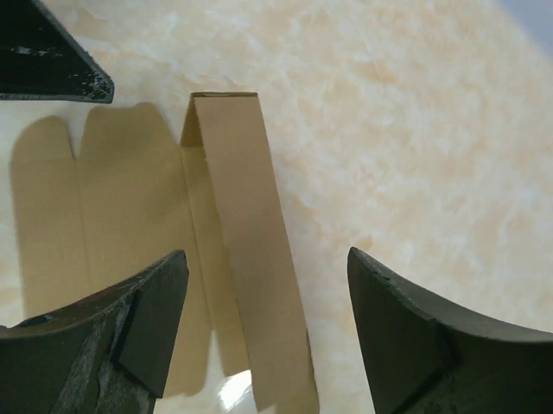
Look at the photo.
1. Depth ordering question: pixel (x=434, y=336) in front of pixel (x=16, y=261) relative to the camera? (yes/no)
Yes
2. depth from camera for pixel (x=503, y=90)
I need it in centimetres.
About 46 cm
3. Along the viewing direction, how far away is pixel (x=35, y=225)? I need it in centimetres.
About 28 cm
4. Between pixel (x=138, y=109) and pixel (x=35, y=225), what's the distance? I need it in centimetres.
About 14 cm
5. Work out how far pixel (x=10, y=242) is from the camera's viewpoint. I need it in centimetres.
About 27 cm
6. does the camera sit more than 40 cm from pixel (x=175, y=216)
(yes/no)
No
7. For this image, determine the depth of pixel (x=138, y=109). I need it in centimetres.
About 32 cm
